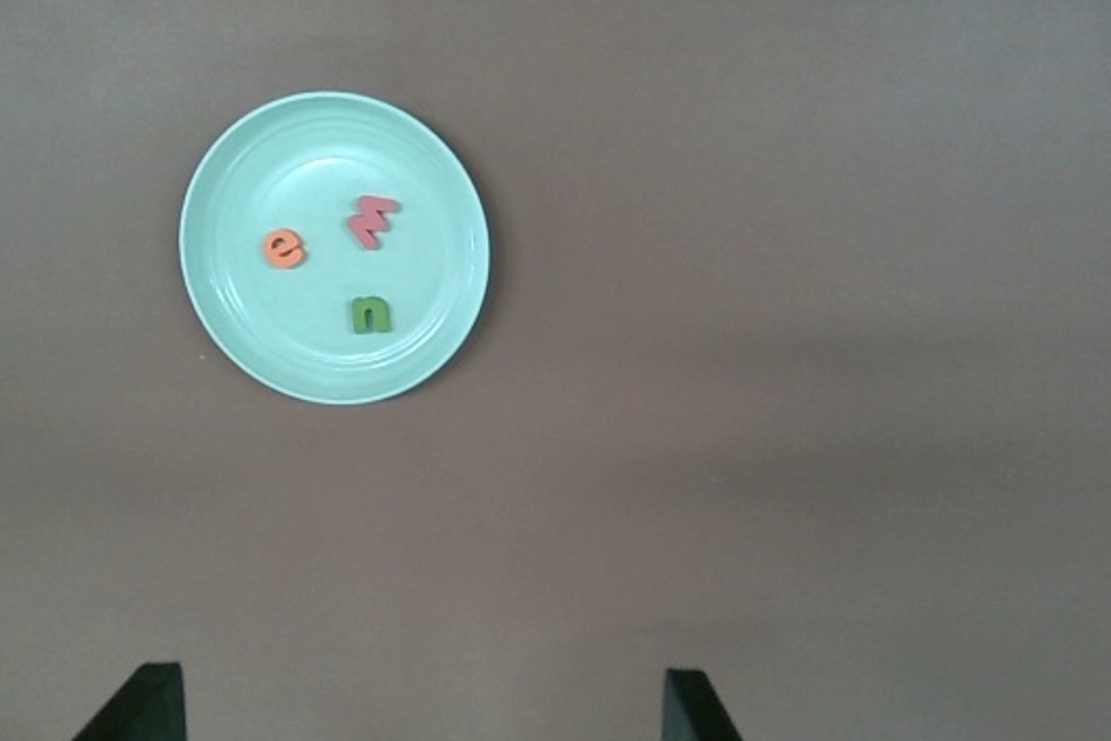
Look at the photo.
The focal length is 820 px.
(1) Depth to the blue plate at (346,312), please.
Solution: About 0.553 m
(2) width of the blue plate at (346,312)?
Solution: About 0.198 m
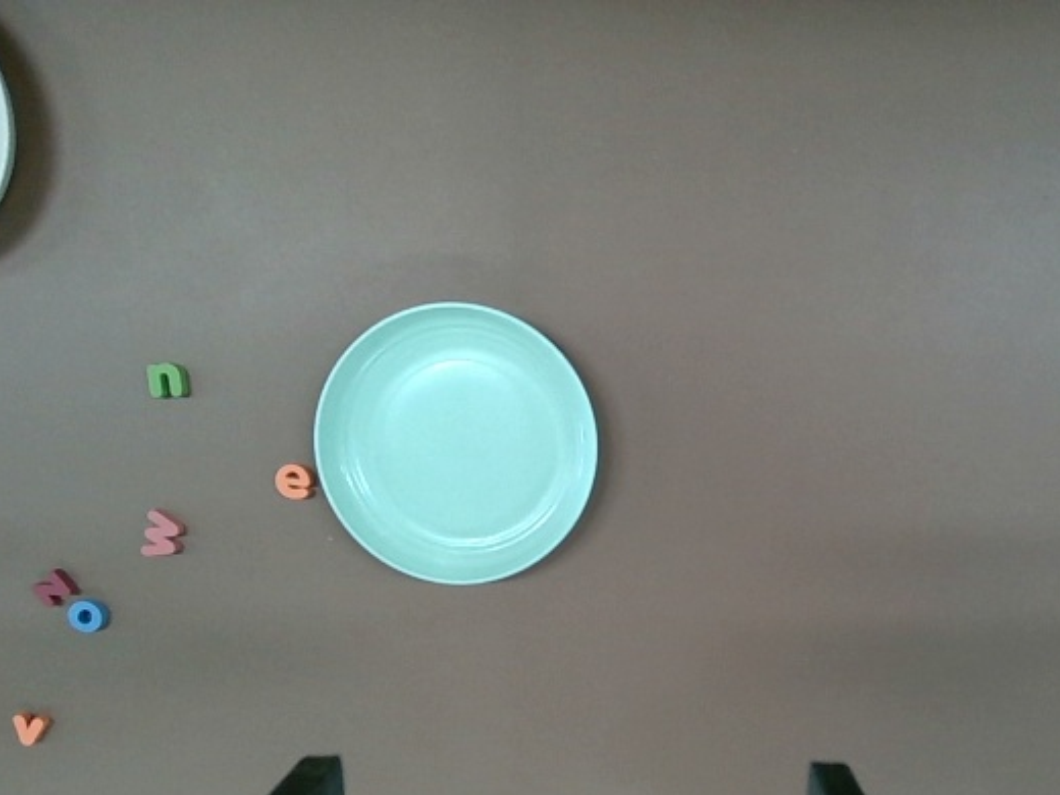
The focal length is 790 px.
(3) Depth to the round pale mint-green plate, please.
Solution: About 0.573 m
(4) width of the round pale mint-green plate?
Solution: About 0.198 m
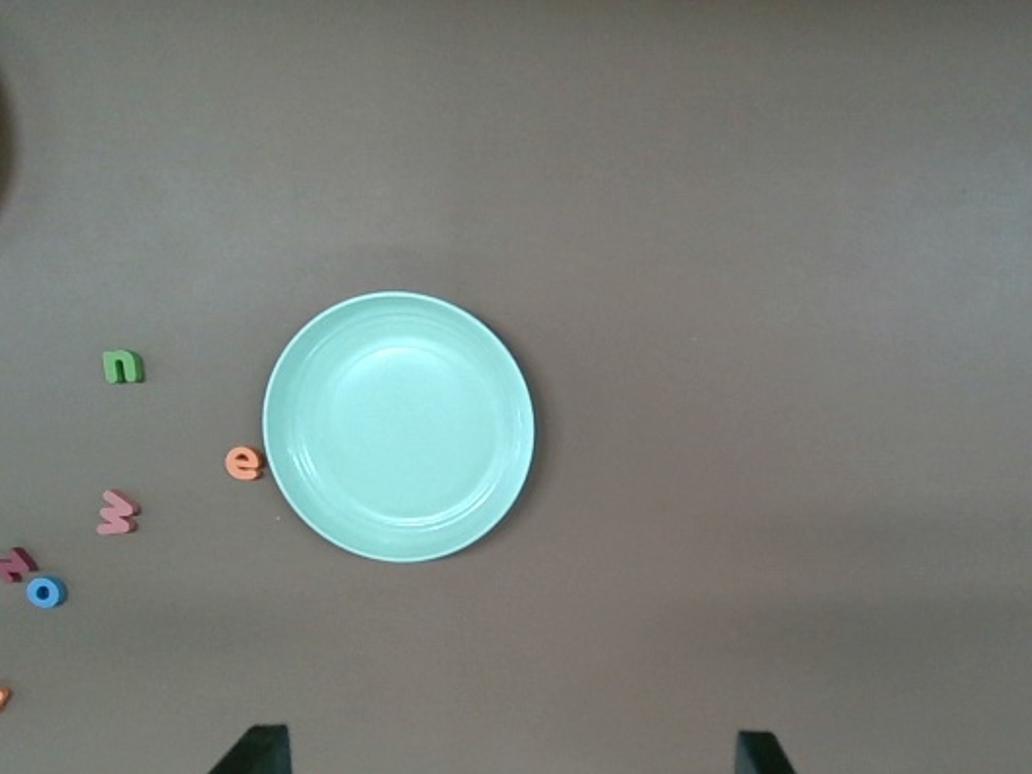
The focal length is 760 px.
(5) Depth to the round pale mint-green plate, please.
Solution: About 0.574 m
